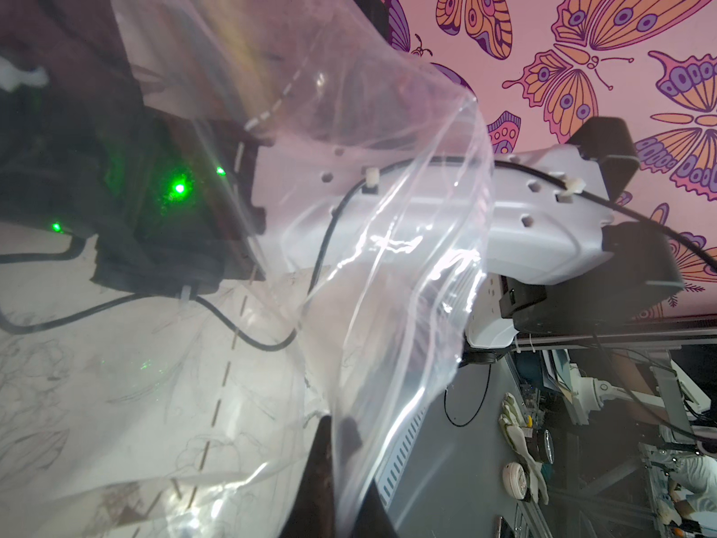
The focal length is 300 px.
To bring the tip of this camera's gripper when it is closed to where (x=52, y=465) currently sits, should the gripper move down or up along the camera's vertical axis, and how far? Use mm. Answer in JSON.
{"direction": "down", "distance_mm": 76}

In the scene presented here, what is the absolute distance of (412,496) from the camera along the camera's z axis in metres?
0.452

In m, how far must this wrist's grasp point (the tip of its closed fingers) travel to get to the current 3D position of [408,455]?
0.431

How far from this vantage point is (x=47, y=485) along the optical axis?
7.39 inches

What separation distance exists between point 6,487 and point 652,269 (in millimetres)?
376

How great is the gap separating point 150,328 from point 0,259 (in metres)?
0.104

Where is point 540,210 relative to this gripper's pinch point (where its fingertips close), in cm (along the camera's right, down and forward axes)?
(9.3, -7.6, 5.5)

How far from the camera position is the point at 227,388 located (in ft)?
0.940

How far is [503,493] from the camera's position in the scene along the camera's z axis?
0.662 m

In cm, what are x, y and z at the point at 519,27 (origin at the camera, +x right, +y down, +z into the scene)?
(28.1, -40.0, 54.4)

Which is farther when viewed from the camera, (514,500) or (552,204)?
(514,500)

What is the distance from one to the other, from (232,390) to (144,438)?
7.7cm

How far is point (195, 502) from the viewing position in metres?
0.248

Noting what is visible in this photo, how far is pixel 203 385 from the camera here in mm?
271

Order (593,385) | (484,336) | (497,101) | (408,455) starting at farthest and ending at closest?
(593,385) → (497,101) → (408,455) → (484,336)

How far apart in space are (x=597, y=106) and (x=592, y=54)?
7.8cm

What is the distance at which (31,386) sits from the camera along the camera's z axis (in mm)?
190

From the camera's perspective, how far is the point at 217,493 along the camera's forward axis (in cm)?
26.2

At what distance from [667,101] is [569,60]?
156 millimetres

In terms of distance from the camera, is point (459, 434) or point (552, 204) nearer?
point (552, 204)

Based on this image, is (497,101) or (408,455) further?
(497,101)

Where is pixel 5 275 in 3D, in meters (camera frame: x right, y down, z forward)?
(-0.243, 0.005, 0.190)

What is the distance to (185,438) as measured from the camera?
0.252 m

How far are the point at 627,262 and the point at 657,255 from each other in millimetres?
10

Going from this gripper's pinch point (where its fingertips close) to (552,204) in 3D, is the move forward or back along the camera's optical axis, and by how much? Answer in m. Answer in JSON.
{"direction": "forward", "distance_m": 0.056}

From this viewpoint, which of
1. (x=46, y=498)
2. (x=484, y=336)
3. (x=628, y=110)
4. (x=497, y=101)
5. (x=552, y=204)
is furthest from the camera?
(x=497, y=101)

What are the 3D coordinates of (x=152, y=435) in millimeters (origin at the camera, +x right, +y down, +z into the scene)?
(-168, 126, 235)
